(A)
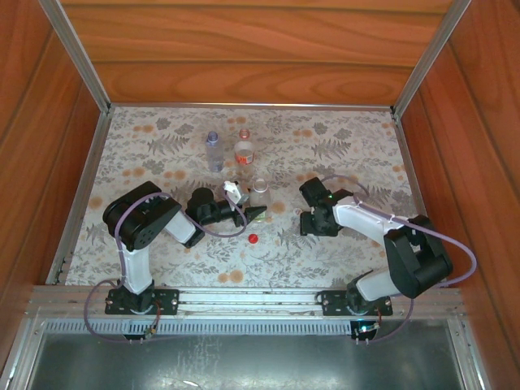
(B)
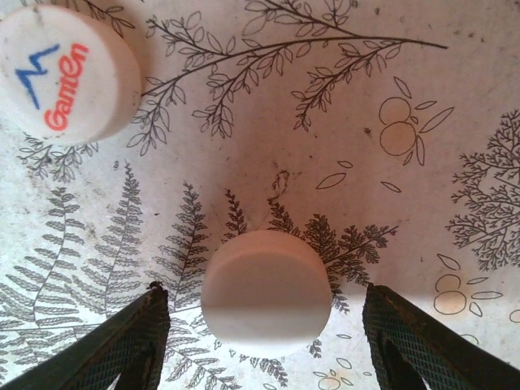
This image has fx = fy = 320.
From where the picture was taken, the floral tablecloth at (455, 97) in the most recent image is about 9 cm away.
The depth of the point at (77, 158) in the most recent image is 9 cm.
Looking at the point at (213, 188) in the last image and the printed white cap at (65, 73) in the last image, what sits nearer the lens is the printed white cap at (65, 73) in the last image.
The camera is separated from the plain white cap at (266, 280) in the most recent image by 9 cm.
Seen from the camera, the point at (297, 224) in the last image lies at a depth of 10 cm.
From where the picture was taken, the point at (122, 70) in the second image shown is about 8 cm away.
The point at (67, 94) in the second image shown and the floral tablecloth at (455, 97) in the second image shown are 10 cm apart.
